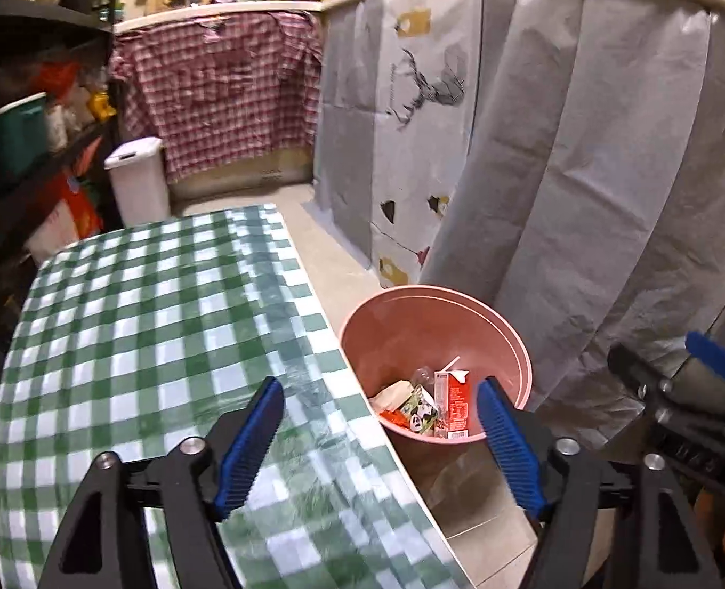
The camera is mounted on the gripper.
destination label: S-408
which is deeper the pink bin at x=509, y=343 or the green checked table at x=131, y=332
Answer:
The pink bin
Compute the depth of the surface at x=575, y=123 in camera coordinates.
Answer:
~31.9 cm
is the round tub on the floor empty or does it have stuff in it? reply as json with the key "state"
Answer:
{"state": "has stuff in it"}
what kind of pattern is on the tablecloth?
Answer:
green and white checks
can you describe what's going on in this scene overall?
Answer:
a table with a checked cover runs along the left, and a pinkish tub with some rubbish in it sits on the tiled floor beside it. grey sheeting hangs on the right, with cluttered shelves and a checked cloth hanging at the back. black gripper fingers with blue pads show at the bottom and right edges.
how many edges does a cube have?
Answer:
twelve edges
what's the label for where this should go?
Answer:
it should go to S-408.
